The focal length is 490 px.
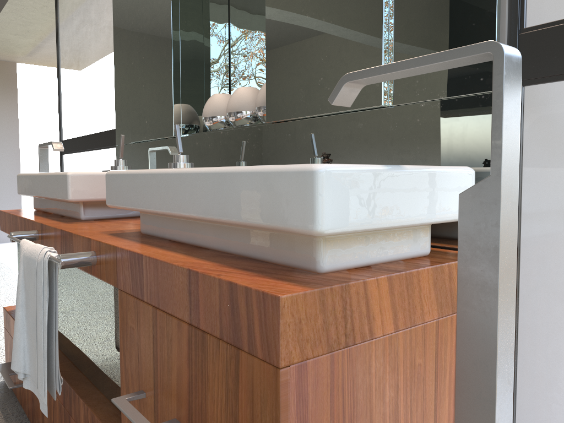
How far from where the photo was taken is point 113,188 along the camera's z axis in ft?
3.67

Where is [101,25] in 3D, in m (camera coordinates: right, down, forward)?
(-2.70, -2.70, 7.28)

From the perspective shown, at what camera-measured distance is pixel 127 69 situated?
2.08m

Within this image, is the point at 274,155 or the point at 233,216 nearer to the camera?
the point at 233,216

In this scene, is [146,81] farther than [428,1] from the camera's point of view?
Yes

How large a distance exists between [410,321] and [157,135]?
137 cm

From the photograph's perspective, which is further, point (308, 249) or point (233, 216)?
point (233, 216)

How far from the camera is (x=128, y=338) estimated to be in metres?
0.91

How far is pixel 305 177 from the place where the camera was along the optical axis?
1.95 feet

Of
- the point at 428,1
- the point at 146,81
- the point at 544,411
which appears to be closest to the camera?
the point at 428,1

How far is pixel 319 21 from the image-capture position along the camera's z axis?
1.12 meters

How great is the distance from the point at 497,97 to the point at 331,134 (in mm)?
613

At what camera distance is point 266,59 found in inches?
50.5

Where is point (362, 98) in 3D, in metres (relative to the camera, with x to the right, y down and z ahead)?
(0.17, -0.23, 1.03)

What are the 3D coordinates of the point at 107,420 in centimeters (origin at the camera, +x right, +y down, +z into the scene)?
(-38, 47, 107)

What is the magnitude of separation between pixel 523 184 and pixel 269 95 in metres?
4.01

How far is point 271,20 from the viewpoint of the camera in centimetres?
126

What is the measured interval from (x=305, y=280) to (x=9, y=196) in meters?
6.70

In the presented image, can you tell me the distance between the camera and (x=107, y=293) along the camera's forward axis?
1.15 meters

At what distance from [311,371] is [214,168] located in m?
0.35

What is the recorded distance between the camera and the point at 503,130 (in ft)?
1.73

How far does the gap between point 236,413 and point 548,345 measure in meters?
4.67

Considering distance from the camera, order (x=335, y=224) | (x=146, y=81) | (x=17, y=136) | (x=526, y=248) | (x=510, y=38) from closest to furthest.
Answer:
(x=335, y=224) → (x=510, y=38) → (x=146, y=81) → (x=526, y=248) → (x=17, y=136)
